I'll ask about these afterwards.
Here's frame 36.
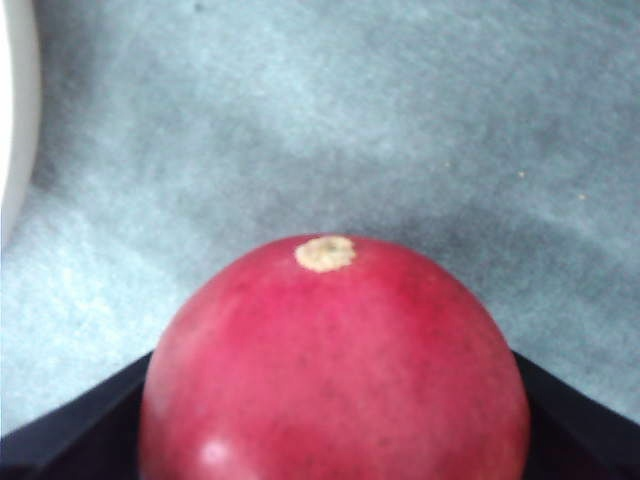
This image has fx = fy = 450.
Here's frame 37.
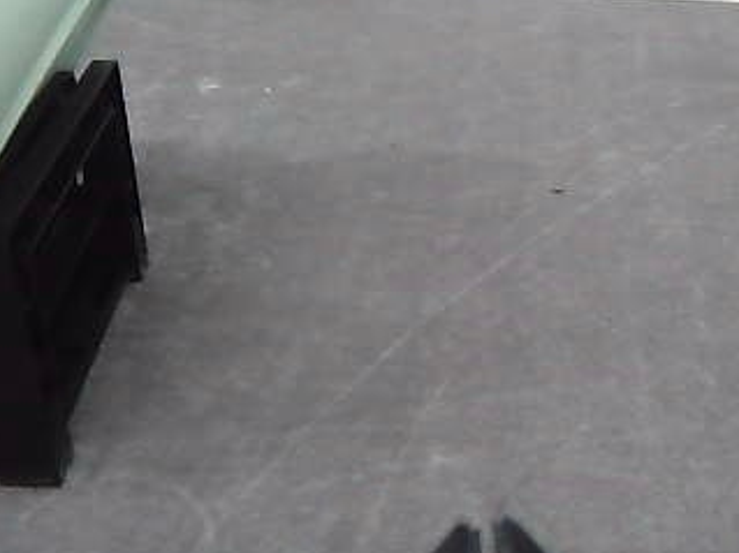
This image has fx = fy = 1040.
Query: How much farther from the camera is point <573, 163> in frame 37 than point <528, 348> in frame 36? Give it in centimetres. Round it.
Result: 35 centimetres
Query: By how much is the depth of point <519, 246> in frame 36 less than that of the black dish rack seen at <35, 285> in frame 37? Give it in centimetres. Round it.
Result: 16 centimetres
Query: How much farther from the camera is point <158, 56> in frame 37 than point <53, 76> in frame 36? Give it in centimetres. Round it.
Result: 44 centimetres
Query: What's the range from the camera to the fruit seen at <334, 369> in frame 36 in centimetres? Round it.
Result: 7 centimetres
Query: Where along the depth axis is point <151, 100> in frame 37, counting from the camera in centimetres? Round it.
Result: 52 centimetres
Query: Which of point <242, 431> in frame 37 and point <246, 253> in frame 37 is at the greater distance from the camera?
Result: point <246, 253> in frame 37
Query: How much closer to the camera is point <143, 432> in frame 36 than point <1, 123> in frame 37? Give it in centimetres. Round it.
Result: 16 centimetres
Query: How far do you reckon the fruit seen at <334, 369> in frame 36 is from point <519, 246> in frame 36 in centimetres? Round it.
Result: 7 centimetres
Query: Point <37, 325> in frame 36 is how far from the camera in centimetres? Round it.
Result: 16 centimetres
